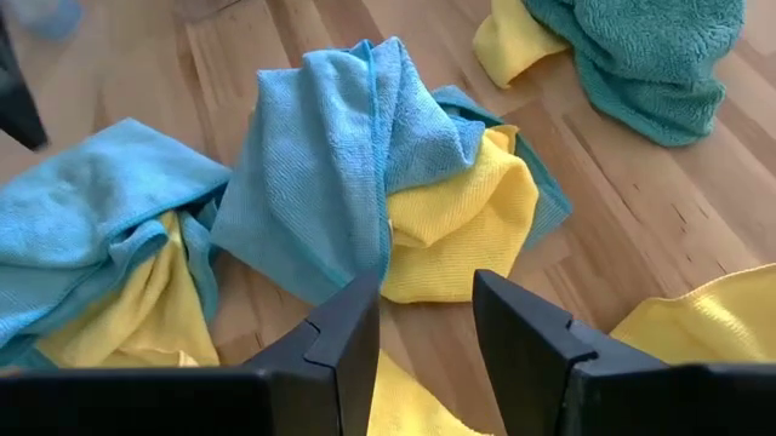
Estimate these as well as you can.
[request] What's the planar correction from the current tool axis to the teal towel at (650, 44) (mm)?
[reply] right 156 and up 73
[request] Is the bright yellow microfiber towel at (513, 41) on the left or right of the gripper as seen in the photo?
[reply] right
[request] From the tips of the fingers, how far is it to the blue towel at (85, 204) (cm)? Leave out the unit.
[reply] 30.1
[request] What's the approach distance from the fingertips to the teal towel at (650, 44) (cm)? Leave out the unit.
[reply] 18.5
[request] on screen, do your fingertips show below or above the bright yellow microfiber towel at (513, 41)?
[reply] below
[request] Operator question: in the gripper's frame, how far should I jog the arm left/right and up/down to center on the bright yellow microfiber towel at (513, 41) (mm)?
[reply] right 79 and up 77
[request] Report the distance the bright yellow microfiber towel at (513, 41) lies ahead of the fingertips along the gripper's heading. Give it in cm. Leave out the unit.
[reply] 23.3
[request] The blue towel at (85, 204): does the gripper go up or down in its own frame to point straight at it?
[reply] down
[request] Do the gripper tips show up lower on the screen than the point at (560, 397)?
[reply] no
